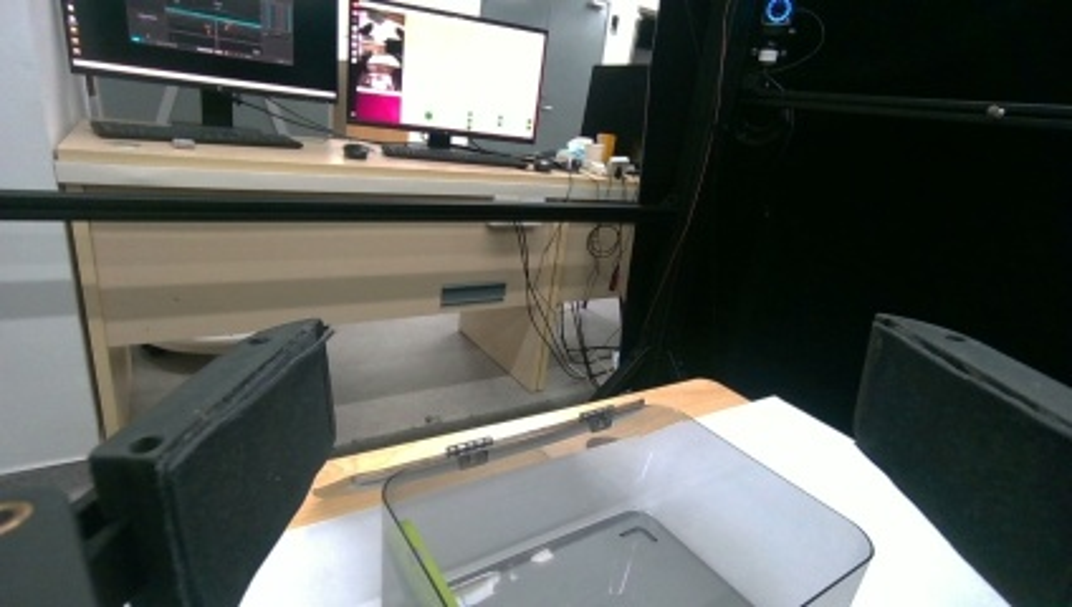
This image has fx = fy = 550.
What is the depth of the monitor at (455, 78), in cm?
168.7
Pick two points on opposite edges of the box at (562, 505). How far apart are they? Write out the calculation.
Real size ≈ 25.2 cm
Endpoints: (385, 505), (822, 505)
Size in pixels = 822 - 385 = 437 px
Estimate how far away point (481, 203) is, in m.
1.179
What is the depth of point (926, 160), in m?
1.144
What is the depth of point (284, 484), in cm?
7.7
